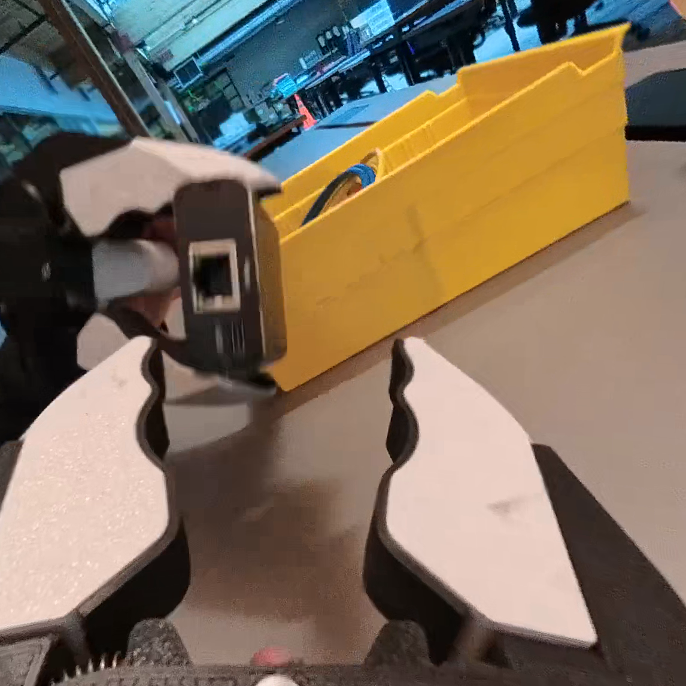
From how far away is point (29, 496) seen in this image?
70 millimetres

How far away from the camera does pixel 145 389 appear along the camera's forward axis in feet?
0.320

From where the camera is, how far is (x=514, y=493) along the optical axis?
0.083m

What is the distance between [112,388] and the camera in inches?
3.83

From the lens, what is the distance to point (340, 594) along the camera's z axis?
19.6 centimetres

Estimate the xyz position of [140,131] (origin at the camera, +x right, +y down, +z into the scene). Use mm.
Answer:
(-2105, -2114, 4784)

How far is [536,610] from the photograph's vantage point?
0.214ft

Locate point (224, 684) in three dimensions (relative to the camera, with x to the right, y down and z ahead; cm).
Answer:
(-1.3, 3.7, 4.8)

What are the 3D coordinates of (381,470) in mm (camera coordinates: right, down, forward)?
(17, 67, 247)

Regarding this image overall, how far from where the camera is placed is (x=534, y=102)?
30.2 cm

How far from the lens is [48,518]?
0.067 metres

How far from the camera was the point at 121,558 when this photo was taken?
63mm
